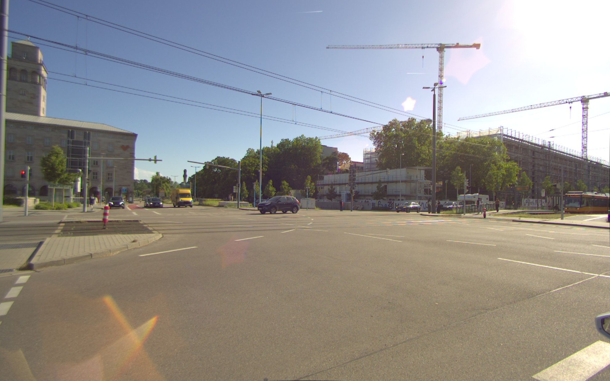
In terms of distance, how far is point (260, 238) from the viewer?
950 cm

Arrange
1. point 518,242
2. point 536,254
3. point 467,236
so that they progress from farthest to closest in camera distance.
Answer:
point 467,236, point 518,242, point 536,254

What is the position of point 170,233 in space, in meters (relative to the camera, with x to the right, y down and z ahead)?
(-4.47, 1.26, 10.20)

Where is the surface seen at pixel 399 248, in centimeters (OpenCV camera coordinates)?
(253, 147, 859)

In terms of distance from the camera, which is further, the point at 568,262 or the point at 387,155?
the point at 387,155

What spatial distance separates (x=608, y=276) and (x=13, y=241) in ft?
43.2

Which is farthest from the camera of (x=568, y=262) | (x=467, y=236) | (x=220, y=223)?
(x=220, y=223)

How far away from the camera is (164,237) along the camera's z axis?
9130mm

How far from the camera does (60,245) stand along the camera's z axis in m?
6.96

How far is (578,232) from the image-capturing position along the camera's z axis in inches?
561

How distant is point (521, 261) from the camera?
7.35 m

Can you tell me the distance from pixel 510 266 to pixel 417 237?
4.25m

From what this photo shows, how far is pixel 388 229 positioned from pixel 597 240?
298 inches

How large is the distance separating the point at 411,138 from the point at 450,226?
62.6m

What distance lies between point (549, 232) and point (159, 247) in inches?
632

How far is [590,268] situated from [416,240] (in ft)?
14.2

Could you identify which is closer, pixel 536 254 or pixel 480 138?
pixel 536 254

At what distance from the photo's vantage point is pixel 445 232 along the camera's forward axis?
12.5 meters

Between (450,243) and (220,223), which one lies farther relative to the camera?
(220,223)

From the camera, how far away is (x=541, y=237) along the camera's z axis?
40.1ft

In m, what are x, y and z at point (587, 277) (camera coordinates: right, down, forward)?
(5.34, 1.55, 5.97)

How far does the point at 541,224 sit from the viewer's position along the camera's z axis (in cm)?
1867

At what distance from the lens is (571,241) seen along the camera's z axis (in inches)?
443
